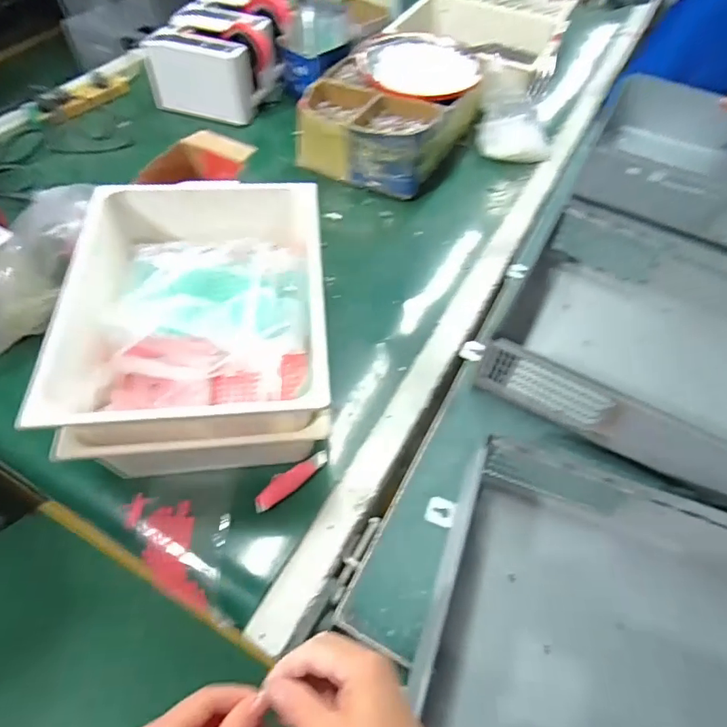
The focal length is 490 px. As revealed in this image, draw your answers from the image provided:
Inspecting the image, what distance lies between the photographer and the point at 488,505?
579mm

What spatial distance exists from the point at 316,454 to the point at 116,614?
1.05m

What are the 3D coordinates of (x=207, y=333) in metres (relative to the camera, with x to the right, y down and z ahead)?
(-0.194, -0.038, 0.609)

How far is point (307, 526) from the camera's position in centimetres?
58.2

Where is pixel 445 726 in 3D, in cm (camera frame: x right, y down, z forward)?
(7.9, 35.3, 47.6)

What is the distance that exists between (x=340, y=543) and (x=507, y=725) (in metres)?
0.24

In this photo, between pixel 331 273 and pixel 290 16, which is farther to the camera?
pixel 290 16

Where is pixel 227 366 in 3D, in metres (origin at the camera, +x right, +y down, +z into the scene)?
(-0.170, 0.004, 0.610)

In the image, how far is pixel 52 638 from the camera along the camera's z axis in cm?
129.0

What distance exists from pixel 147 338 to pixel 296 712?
1.385 feet

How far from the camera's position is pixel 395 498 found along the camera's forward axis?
1.977ft

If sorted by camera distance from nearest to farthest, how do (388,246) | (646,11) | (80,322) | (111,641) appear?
1. (80,322)
2. (388,246)
3. (111,641)
4. (646,11)

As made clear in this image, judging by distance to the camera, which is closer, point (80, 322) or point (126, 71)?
point (80, 322)

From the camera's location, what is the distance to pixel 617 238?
78.9 cm

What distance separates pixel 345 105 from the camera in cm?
99.2

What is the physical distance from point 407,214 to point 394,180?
6.7 centimetres

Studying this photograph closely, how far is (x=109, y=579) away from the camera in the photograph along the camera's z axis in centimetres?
129.9

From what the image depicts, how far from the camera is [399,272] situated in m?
0.84

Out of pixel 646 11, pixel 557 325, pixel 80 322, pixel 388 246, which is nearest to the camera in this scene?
pixel 80 322

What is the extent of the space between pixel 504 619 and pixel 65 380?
524 mm

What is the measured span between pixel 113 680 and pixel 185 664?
213 millimetres

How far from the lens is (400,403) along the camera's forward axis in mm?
673

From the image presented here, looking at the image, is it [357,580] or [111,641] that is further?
[111,641]
